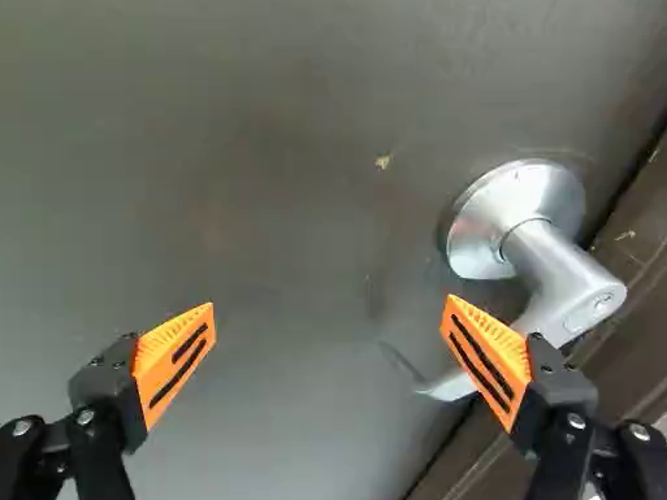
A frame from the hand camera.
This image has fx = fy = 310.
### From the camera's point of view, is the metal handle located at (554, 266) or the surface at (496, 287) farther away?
the surface at (496, 287)

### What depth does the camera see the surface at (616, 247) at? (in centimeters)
19 centimeters

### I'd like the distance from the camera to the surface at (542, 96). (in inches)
6 inches

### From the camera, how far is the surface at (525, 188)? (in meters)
0.18 meters

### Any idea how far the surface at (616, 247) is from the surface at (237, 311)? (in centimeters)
25 centimeters

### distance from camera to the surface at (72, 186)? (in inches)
6 inches

